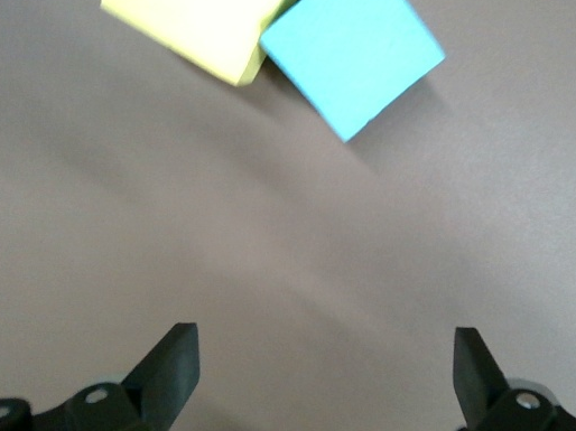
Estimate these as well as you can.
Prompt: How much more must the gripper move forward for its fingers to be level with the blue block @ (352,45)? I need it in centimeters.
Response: 3.4 cm

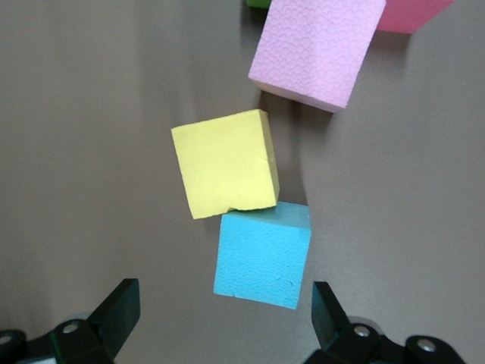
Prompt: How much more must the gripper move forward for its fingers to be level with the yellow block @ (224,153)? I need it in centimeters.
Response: 3.0 cm

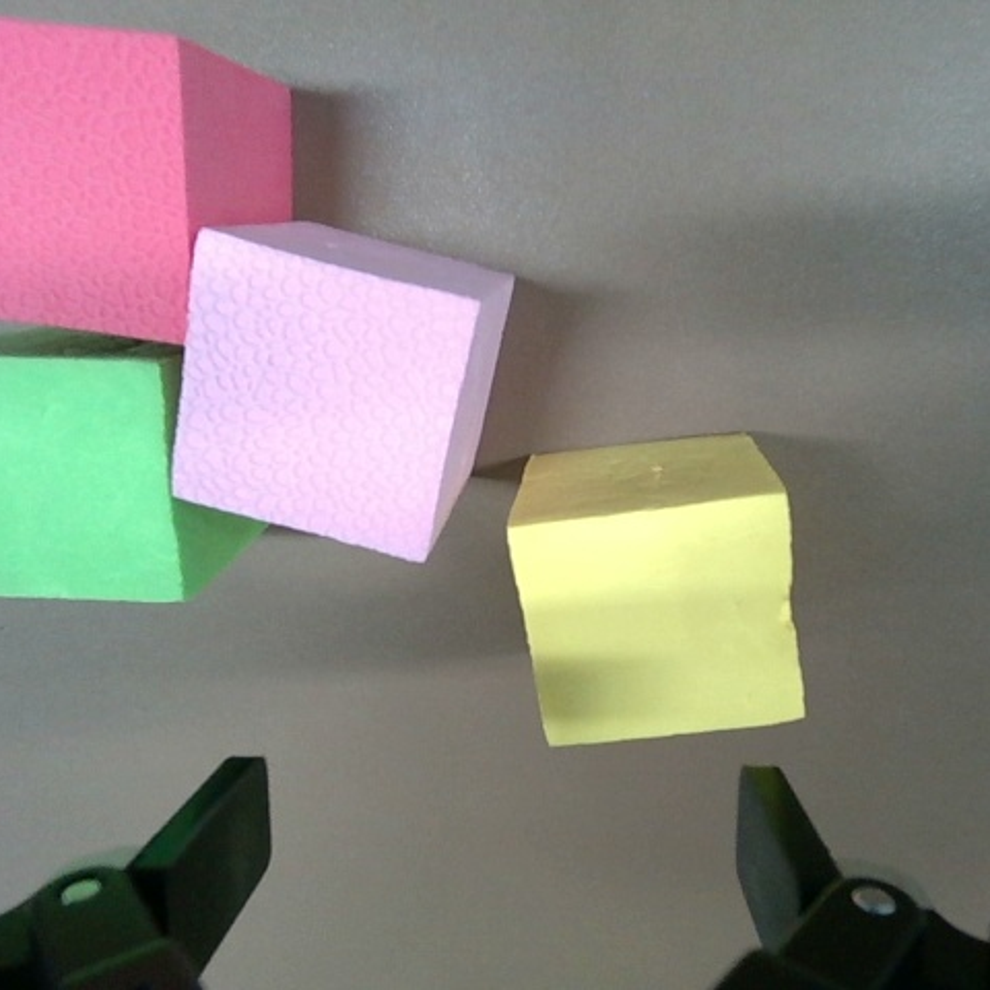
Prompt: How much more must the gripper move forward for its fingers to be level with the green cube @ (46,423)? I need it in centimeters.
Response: 2.4 cm

